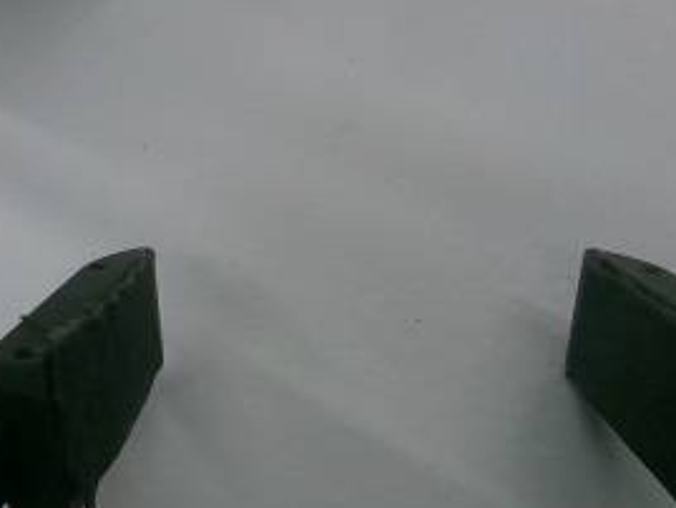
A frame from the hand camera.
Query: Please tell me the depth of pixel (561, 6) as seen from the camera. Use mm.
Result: 156
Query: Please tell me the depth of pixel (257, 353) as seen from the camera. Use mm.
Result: 109
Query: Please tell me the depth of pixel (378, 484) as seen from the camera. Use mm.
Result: 98
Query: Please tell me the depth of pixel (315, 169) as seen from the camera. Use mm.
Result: 130
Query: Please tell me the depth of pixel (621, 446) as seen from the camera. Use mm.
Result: 102
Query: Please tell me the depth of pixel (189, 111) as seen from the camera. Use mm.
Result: 139
